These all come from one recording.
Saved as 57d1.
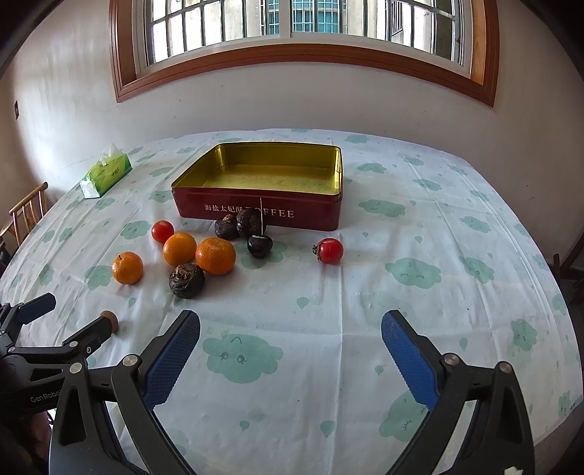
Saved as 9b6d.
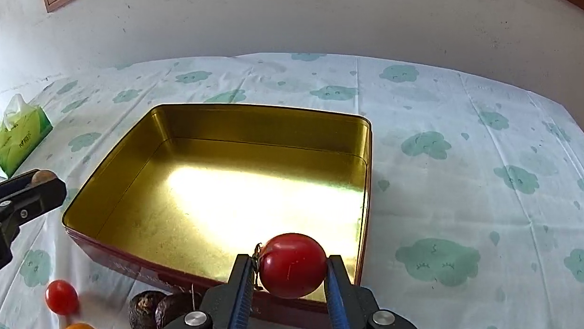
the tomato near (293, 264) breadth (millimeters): 27
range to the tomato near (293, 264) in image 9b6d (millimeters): 107
